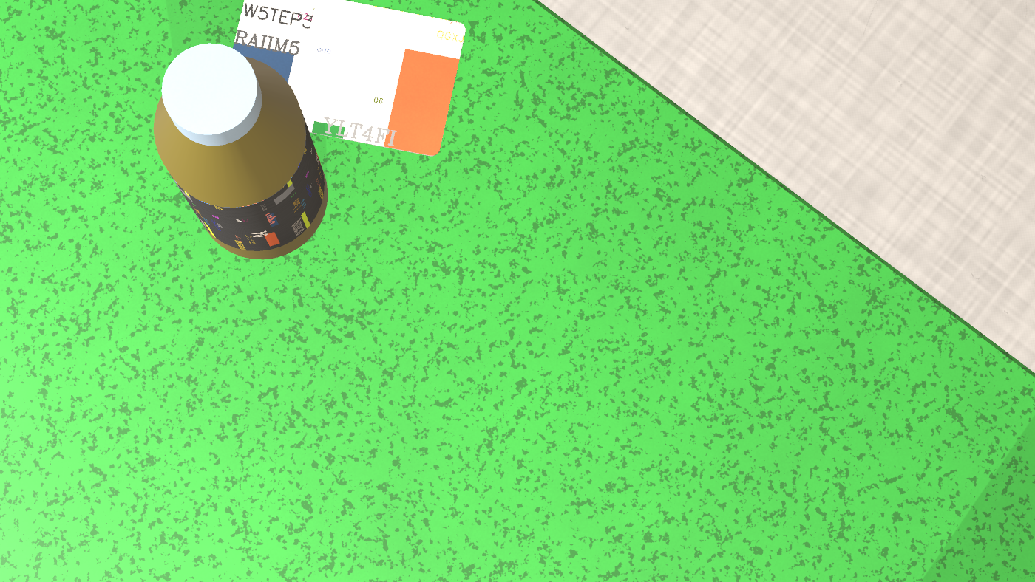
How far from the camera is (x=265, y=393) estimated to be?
793 mm

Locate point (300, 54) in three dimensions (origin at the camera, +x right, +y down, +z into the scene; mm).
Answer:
(-83, -91, 818)

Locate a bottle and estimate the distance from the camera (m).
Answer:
(240,151), 0.691 m

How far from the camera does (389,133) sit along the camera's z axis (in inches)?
31.95

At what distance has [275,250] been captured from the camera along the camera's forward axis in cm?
79.2

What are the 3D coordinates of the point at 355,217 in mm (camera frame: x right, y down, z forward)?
(-61, -28, 806)

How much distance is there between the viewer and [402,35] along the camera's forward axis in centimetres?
81.9

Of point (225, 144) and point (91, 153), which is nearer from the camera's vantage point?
point (225, 144)

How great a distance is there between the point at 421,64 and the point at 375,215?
6.1cm

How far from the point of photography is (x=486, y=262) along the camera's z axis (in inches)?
31.59

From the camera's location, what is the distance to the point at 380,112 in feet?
2.668

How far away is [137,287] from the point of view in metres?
0.801

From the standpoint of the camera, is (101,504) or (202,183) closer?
(202,183)

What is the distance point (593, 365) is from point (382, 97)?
131 mm

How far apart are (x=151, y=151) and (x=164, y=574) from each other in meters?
0.160

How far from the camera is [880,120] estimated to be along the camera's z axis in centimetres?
150.1

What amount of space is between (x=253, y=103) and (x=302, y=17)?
15.7 centimetres
